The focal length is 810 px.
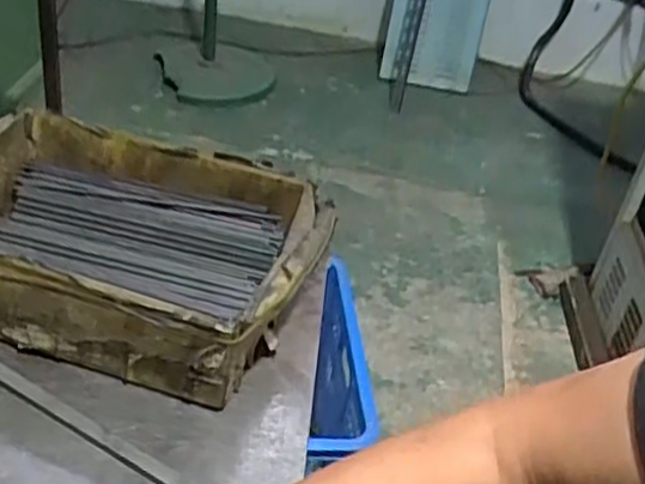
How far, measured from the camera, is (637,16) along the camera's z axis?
2260 millimetres

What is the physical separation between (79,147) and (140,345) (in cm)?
21.2

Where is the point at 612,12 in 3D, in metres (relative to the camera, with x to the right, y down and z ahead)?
(0.769, -0.609, 2.185)

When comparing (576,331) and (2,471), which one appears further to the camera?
(576,331)

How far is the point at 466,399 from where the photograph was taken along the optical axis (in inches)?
60.25

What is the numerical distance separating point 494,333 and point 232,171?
119.6cm

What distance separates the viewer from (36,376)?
496 millimetres

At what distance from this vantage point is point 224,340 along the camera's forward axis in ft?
1.496

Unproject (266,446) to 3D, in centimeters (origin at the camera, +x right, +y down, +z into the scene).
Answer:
(-3.4, 12.3, 48.5)

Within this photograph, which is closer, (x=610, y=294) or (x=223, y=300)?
(x=223, y=300)

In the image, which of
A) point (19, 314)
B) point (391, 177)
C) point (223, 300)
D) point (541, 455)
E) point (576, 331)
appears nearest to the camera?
point (541, 455)

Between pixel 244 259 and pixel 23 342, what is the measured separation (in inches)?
6.20

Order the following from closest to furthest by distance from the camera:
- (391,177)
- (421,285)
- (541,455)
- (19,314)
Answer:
1. (541,455)
2. (19,314)
3. (421,285)
4. (391,177)

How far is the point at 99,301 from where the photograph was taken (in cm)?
46.6

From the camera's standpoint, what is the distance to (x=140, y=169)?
61.3 cm

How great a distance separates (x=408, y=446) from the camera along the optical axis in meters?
0.365

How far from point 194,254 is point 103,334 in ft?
0.335

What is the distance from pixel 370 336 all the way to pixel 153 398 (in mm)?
1100

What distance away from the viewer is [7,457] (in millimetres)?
447

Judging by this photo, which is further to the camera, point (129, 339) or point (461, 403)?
point (461, 403)

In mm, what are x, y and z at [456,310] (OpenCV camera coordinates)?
(280, 144, 1705)

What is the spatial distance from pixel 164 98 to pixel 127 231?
80.02 inches

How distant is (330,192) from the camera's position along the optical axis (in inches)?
87.09
